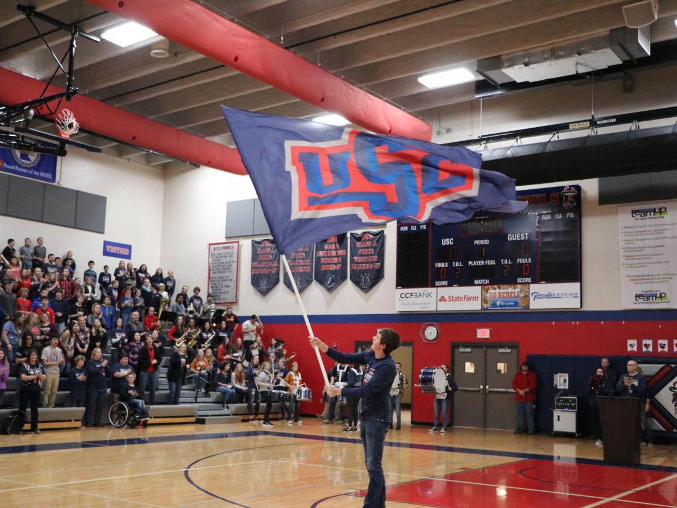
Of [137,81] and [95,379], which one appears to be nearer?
[95,379]

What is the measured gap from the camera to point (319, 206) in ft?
25.3

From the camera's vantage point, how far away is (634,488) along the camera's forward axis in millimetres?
10209

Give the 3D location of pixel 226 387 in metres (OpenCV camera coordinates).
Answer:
(-3.18, 3.78, 20.23)

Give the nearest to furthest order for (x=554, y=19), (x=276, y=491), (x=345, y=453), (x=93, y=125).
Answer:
(x=276, y=491)
(x=345, y=453)
(x=554, y=19)
(x=93, y=125)

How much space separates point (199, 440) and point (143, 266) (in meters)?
9.92

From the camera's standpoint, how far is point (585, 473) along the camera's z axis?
11.7m

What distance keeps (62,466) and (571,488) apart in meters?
7.34

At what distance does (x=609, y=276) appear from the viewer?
18.6 meters

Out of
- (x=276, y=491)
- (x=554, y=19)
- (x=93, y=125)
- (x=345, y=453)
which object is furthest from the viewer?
(x=93, y=125)

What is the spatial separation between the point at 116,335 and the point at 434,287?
9102 mm

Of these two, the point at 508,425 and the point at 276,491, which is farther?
the point at 508,425

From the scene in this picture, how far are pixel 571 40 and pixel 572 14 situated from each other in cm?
71

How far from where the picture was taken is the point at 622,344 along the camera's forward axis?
18.2 m

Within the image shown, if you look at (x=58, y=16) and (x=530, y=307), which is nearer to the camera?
(x=58, y=16)

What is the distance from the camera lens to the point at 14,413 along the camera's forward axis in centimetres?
1463

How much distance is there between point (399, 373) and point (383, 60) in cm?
813

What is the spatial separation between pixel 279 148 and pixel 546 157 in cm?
1163

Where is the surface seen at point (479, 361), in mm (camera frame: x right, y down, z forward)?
(4054, 3072, 20551)

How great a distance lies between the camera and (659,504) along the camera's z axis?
900cm

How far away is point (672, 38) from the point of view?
16502 mm

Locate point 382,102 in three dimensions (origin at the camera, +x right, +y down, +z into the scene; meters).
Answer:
(1.14, -3.91, 18.53)

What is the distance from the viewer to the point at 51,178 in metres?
23.5
